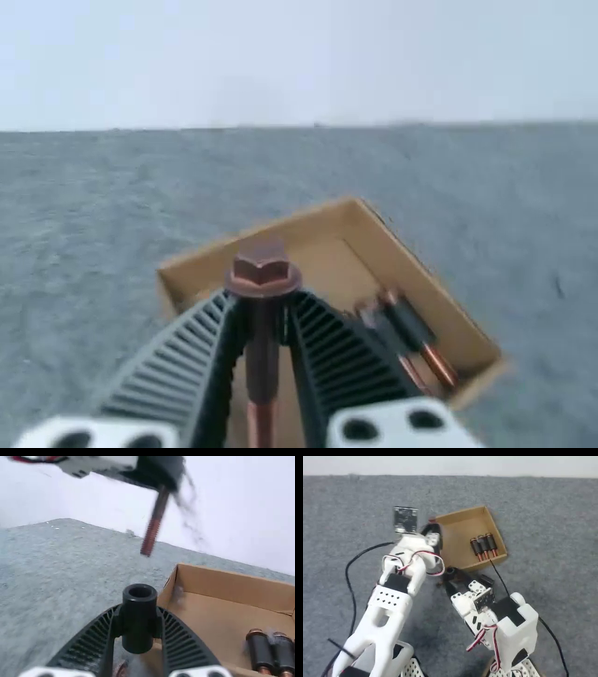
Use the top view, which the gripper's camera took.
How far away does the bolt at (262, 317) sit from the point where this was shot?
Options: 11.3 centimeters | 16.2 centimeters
11.3 centimeters
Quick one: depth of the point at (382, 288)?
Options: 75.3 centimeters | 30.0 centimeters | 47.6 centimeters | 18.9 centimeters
30.0 centimeters
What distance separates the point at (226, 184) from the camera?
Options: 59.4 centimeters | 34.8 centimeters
34.8 centimeters
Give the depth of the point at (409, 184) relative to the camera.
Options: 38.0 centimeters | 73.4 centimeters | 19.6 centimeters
38.0 centimeters
